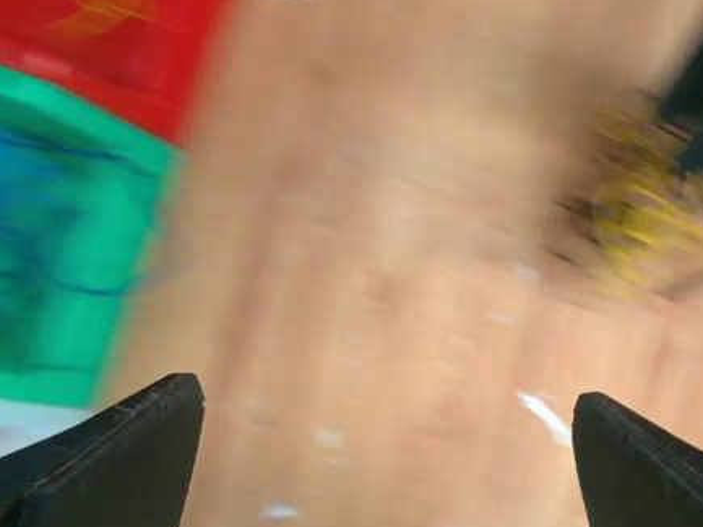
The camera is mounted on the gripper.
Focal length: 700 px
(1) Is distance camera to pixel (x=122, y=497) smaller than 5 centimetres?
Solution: no
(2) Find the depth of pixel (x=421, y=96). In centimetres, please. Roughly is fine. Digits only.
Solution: 35
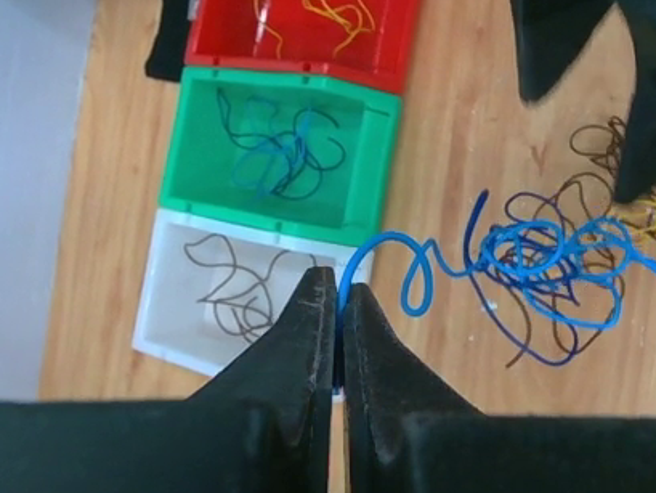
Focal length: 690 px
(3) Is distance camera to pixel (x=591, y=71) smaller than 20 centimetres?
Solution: no
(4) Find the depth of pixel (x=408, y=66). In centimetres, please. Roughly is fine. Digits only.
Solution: 56
